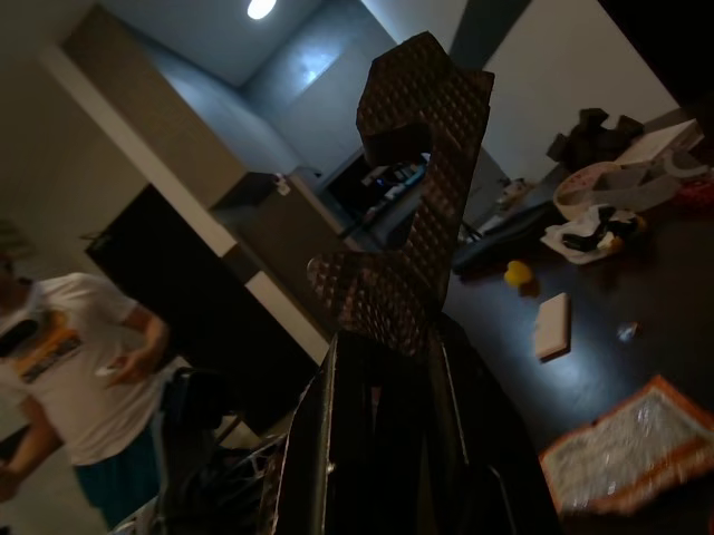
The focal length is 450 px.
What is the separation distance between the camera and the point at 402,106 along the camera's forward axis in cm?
11.4

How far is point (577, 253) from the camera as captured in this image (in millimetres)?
475

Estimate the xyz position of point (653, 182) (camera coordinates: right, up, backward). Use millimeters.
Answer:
(302, 82, -461)

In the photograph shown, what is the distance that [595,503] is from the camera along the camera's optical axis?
0.769 ft

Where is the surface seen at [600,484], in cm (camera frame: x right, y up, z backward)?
(13.0, -12.0, -24.2)

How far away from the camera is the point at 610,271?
0.433 meters

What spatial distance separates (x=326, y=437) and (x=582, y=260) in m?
0.475

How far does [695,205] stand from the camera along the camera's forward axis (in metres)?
0.417

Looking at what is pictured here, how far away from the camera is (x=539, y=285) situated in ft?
1.718

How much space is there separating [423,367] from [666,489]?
0.201 m

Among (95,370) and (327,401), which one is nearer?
(327,401)

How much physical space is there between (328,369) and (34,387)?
1.432 metres

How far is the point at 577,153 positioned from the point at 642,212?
21.4cm

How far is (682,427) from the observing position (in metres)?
0.236

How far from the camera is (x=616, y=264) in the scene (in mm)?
436

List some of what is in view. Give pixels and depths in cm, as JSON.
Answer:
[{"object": "person", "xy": [66, 357], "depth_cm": 119.9}, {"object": "strip", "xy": [447, 178], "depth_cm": 10.5}]

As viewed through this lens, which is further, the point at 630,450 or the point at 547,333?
the point at 547,333

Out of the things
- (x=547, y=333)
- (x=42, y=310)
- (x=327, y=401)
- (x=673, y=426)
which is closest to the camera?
(x=327, y=401)
